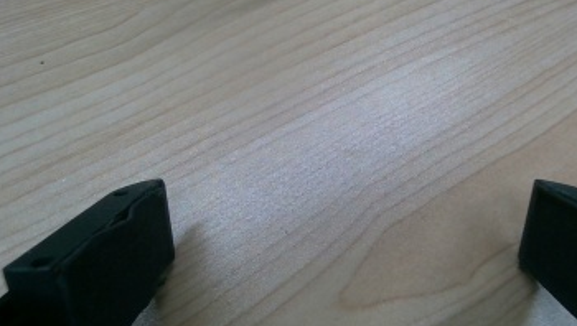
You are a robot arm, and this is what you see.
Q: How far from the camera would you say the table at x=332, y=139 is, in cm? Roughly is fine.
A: About 11 cm from the camera.
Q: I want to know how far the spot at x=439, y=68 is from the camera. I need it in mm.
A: Maybe 124 mm.
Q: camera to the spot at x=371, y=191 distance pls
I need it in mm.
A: 104 mm, roughly.
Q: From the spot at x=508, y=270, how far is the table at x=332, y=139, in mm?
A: It comes to 62 mm.
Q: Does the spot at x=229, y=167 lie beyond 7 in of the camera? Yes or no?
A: No.
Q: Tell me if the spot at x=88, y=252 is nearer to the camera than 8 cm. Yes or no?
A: Yes.
